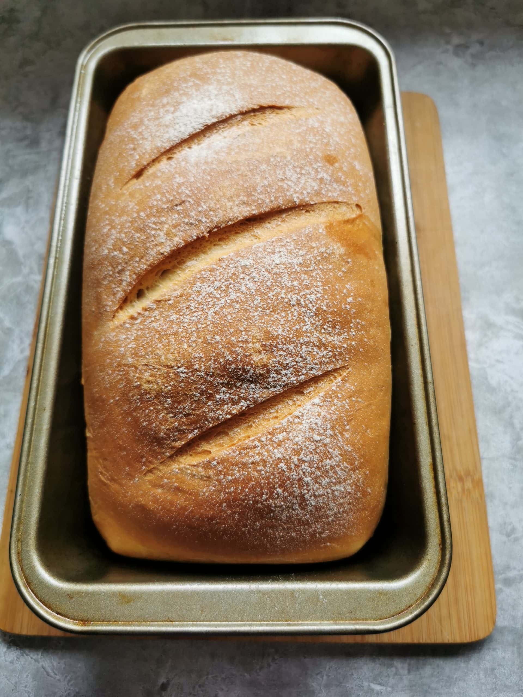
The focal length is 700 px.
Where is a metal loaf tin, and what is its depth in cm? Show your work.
Pixel: (56, 396)
Endpoints: (215, 630), (245, 24)
Size in pixels = sqrt((245 - 215)**2 + (630 - 24)**2) = 607 px
Real size ~ 23.0 cm
Depth = focal length * real size / size in pixels = 700 * 23.0 / 607 = 26.5 cm
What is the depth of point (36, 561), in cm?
25.0
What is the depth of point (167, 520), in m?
0.253
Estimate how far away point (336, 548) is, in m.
0.257
